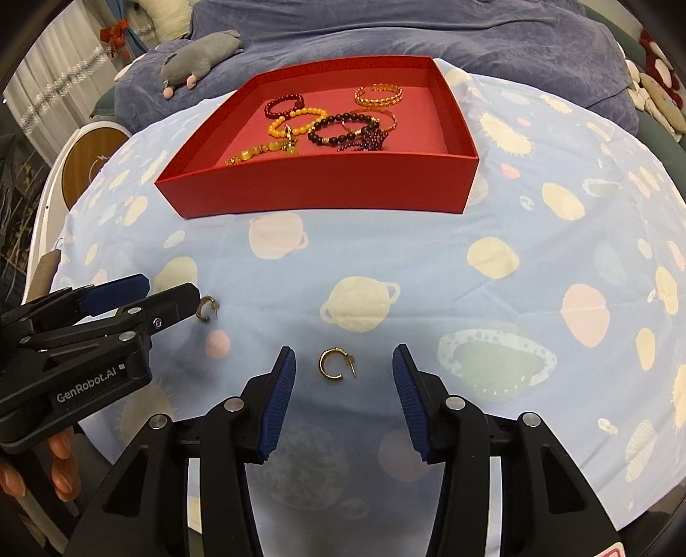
greater camera distance (the surface at (470, 482), the surface at (171, 384)) - The surface at (171, 384)
true distance the surface at (236, 372) to the surface at (549, 214) - 248 millimeters
the surface at (483, 193) range from camera - 169 millimeters
camera-to-surface at (549, 214) distance - 156 millimeters
range the surface at (483, 193) to the surface at (514, 135) - 120 millimeters
straight-line distance the surface at (478, 435) to the surface at (470, 482) - 18 millimeters
the surface at (236, 372) range from camera - 141 millimeters
the surface at (514, 135) distance from viewpoint - 200 millimeters
